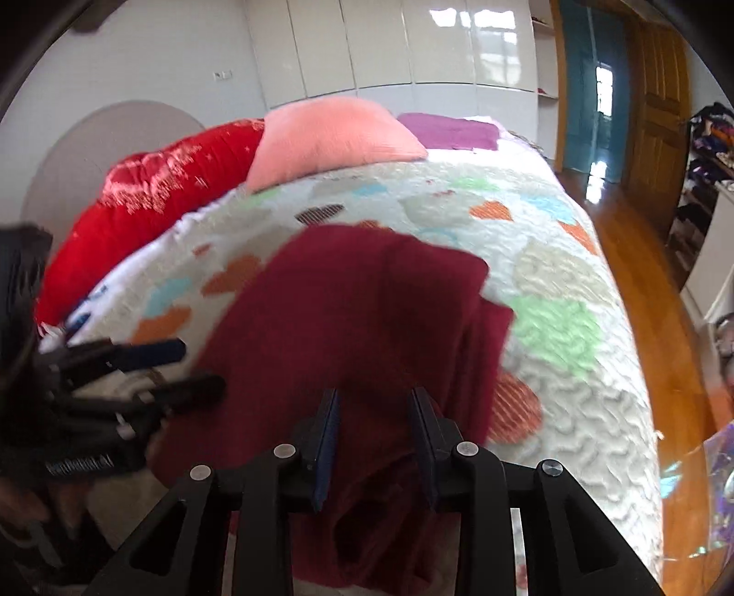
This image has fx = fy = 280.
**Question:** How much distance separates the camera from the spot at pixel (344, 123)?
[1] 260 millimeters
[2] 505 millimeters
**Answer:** 2

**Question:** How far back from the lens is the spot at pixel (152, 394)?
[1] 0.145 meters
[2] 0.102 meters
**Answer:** 2

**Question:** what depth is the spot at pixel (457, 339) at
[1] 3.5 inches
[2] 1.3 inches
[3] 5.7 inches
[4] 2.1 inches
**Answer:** 3

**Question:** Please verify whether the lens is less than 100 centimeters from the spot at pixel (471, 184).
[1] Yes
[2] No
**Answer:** 1

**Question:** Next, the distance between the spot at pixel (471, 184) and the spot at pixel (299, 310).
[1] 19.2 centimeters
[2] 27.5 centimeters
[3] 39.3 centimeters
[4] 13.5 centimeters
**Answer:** 3

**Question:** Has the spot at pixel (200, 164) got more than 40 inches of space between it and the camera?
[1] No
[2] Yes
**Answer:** 1

